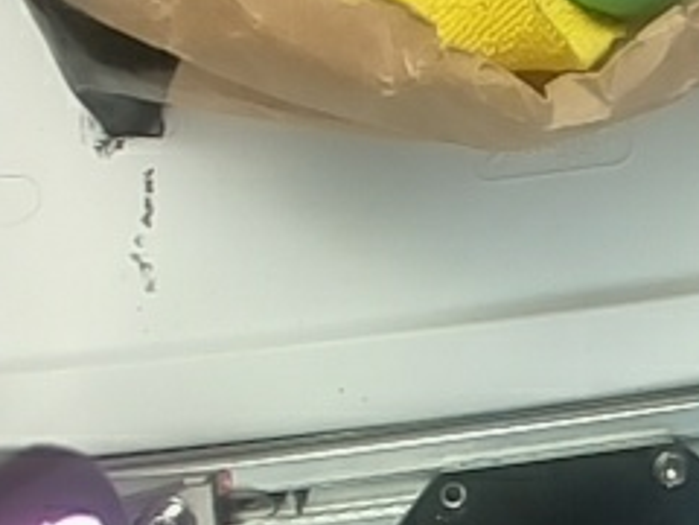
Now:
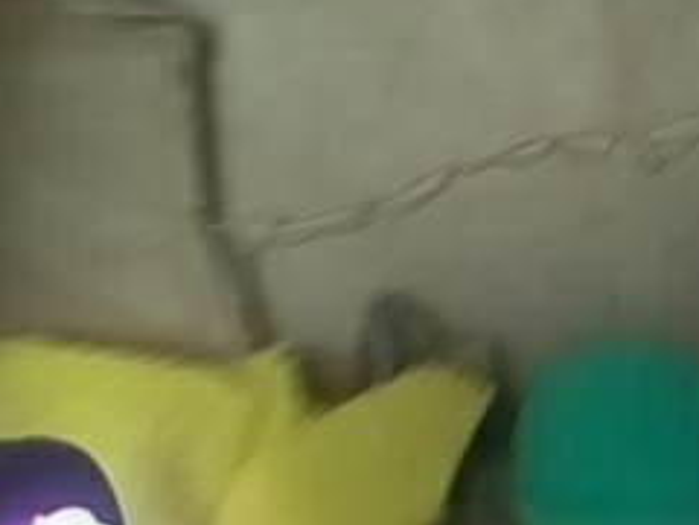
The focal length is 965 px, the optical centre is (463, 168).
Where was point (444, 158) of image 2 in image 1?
out of view
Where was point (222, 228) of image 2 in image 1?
out of view
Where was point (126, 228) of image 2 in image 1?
out of view
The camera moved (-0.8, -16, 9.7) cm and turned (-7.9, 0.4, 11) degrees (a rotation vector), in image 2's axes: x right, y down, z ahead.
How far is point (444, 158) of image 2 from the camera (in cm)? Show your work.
Same point in image 1: out of view, so can't triangulate
Depth ≈ 16.7 cm
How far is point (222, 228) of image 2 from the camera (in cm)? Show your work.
Same point in image 1: out of view, so can't triangulate
Depth ≈ 16.8 cm
